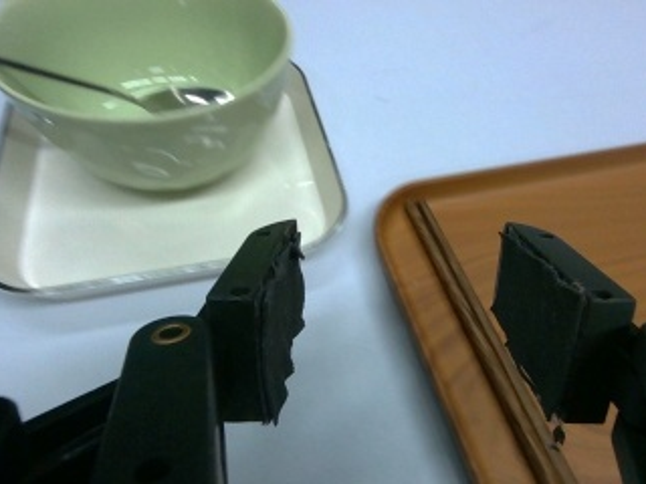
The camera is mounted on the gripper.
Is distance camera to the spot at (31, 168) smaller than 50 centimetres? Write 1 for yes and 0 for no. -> 1
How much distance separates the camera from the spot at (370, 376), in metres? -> 0.174
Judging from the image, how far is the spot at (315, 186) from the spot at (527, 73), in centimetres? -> 19.7
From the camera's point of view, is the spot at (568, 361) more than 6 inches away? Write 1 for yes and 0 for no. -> 0
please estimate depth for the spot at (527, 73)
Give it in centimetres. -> 30.9
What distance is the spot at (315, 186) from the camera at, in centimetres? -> 23.0
